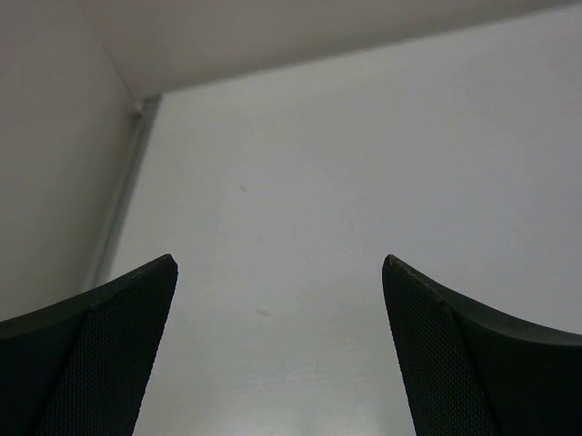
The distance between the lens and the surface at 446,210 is 34.1 centimeters.
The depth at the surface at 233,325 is 30.9 centimeters.
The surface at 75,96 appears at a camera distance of 50.0 centimeters.
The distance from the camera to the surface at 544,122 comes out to 38.7 centimeters.
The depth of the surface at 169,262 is 14.2 centimeters.
